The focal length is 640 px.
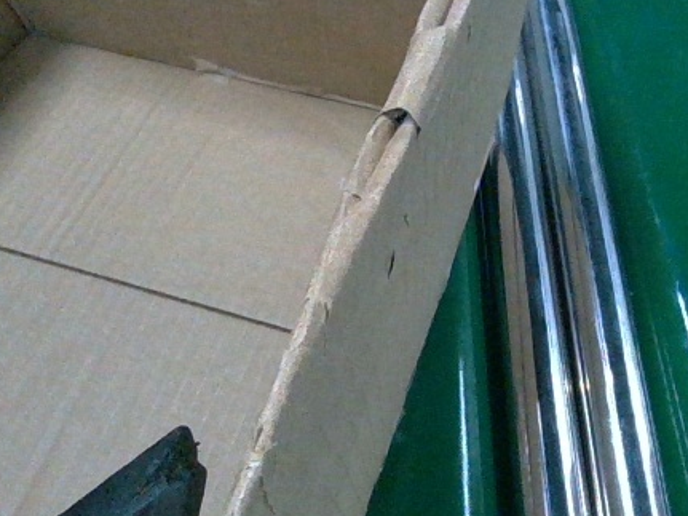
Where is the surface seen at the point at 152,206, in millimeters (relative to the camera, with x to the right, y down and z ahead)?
(-98, -26, 346)

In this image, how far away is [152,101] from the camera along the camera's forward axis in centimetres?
38.8

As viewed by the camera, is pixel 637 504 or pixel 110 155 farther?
pixel 110 155

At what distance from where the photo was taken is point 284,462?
0.10 meters

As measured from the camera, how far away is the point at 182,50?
1.275 feet

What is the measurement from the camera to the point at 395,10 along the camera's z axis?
0.31 metres

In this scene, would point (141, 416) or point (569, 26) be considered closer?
point (141, 416)

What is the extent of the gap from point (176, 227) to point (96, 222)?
42 millimetres

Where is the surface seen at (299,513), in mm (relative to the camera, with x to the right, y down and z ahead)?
(-8, 46, 114)

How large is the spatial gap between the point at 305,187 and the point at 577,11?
9.42 inches

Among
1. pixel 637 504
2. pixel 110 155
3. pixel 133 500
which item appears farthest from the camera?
pixel 110 155

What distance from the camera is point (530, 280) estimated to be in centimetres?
32.5

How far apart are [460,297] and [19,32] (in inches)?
12.52

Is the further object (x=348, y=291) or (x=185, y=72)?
(x=185, y=72)

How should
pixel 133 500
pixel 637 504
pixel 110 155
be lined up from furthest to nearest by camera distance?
1. pixel 110 155
2. pixel 637 504
3. pixel 133 500

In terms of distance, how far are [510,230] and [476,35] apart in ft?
0.62

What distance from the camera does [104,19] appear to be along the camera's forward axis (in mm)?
391

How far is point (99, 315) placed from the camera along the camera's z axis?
1.026 ft

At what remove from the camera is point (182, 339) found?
30.1cm

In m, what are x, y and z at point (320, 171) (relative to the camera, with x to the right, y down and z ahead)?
(-0.012, -0.046, 0.349)

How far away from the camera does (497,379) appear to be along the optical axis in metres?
0.30

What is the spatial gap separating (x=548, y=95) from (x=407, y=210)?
0.947 ft

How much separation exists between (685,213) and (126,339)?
29.8 cm
